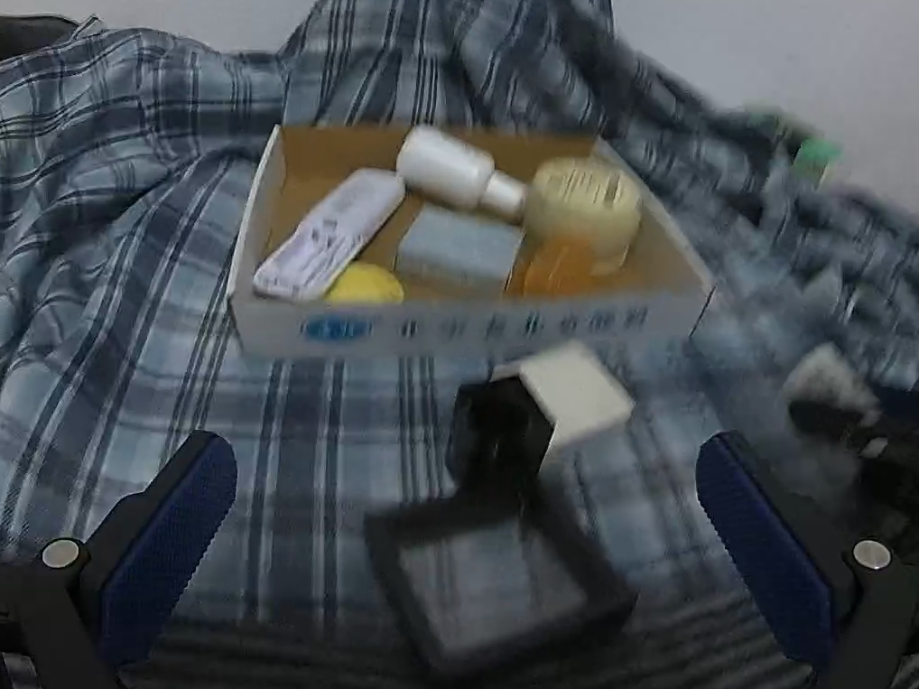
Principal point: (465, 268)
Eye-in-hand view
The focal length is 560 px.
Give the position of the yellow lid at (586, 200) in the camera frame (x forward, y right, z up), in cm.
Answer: (31.6, 6.9, 4.2)
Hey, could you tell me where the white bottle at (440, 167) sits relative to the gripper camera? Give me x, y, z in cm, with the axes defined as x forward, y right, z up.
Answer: (35.9, -1.7, 6.9)
